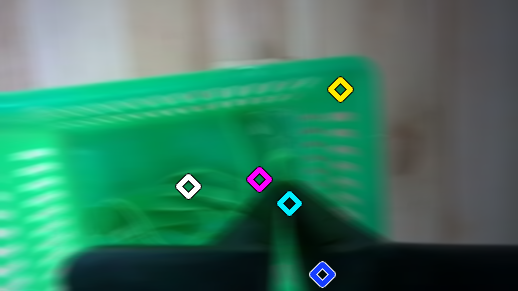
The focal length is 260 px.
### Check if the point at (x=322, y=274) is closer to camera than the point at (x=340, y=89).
Yes

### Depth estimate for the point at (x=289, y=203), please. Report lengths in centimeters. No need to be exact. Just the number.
9

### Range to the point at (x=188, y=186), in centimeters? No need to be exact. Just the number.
14

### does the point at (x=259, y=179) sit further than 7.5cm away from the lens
Yes

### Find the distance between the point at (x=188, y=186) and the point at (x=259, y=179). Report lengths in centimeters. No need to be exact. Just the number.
4

